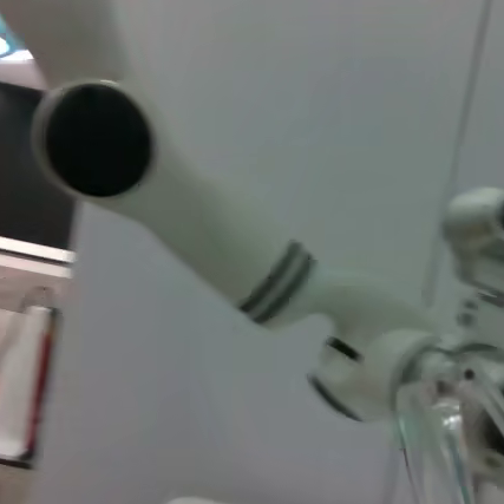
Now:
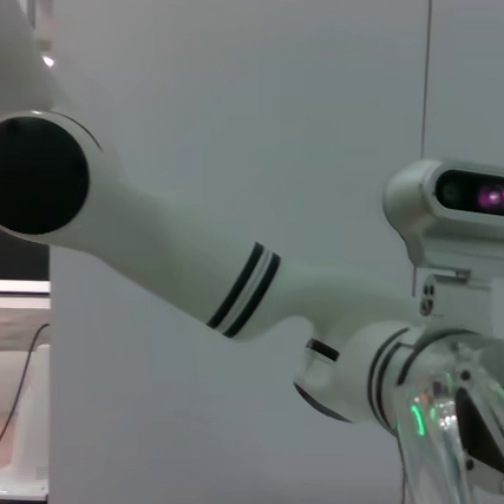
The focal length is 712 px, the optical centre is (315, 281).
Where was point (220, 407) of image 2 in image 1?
[220, 396]
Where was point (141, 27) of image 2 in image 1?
[204, 17]
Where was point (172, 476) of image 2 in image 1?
[163, 455]
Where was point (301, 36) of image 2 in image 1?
[358, 50]
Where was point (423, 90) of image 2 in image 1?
[466, 121]
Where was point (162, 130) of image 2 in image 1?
[208, 119]
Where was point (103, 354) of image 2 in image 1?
[115, 326]
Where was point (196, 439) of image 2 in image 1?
[192, 423]
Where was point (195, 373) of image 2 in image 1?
[202, 359]
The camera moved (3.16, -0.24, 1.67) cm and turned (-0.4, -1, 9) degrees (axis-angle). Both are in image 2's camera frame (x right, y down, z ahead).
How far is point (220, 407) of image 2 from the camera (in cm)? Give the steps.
Same point in image 1: (220, 396)
Lens distortion: small
With the camera's turn undone = (220, 396) rotated by (0.4, 1, -9) degrees = (251, 403)
Shift in x = 251 − 220 = 31 px
Pixels from centre = 251 − 315 = -64 px
Depth = (focal length × move right − pixels from centre × move ahead) / shift = (712 × 3.16 − (-64) × 1.67) / 31 = (2249.92 − (-106.88)) / 31 = 2356.8 / 31 = 76.0 cm
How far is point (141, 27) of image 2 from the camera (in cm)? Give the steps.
Same point in image 1: (204, 17)
Lens distortion: small
With the camera's turn undone = (204, 17) rotated by (0.4, 1, -9) degrees = (176, 32)
Shift in x = 176 − 141 = 35 px
Pixels from centre = 176 − 315 = -139 px
Depth = (focal length × move right − pixels from centre × move ahead) / shift = (712 × 3.16 − (-139) × 1.67) / 35 = (2249.92 − (-232.13)) / 35 = 2482.05 / 35 = 70.9 cm
